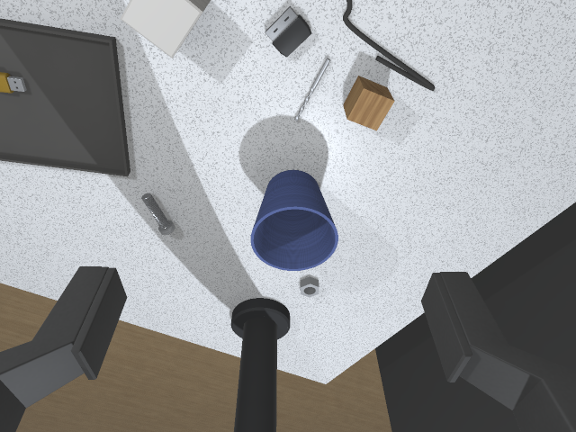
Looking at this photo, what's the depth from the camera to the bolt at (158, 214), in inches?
18 inches

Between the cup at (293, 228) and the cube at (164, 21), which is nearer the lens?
The cube

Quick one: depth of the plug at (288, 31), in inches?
13 inches

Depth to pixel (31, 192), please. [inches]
18 inches

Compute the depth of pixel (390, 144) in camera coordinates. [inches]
16 inches

